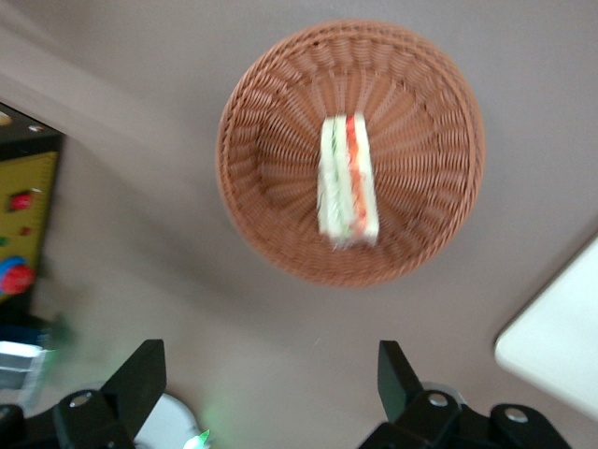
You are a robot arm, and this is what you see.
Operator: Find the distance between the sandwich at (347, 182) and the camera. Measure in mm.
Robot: 363
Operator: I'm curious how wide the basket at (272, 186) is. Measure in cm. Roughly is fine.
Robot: 29
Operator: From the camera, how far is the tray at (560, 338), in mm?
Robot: 495
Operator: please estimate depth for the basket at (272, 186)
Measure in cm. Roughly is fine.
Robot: 46
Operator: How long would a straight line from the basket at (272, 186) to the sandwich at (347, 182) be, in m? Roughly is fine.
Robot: 0.13
